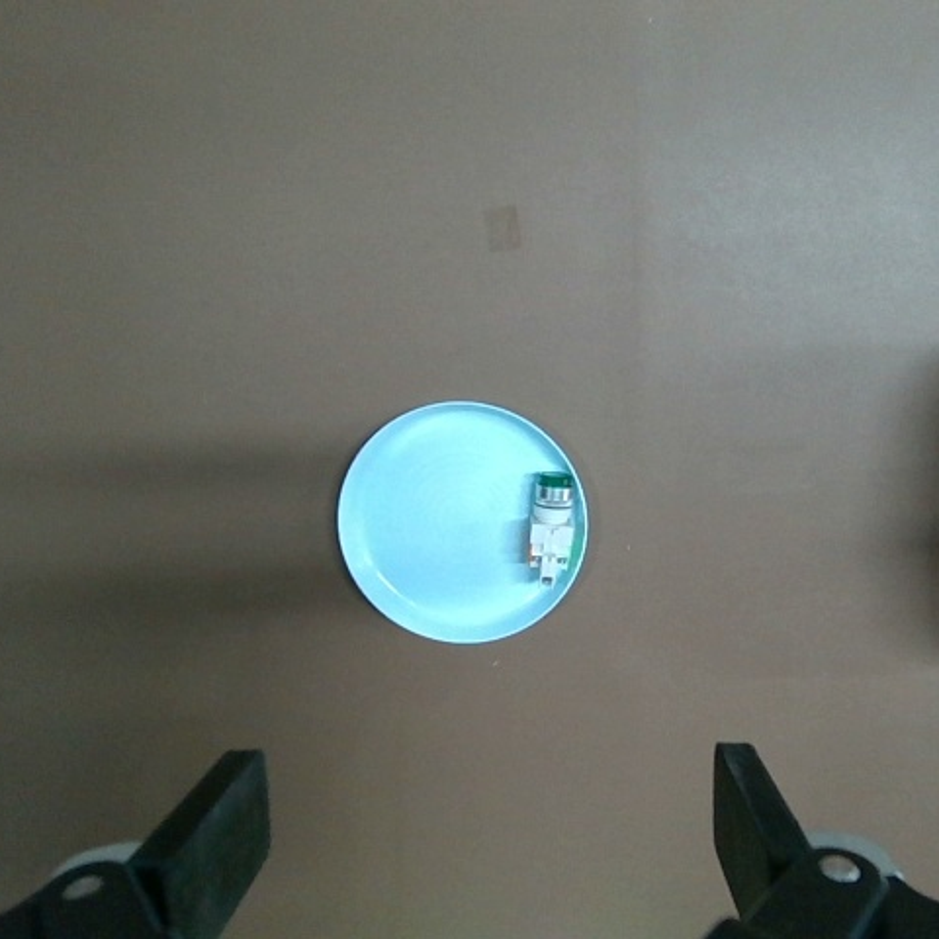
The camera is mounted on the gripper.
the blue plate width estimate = 18.7 centimetres
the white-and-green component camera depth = 54.5 centimetres
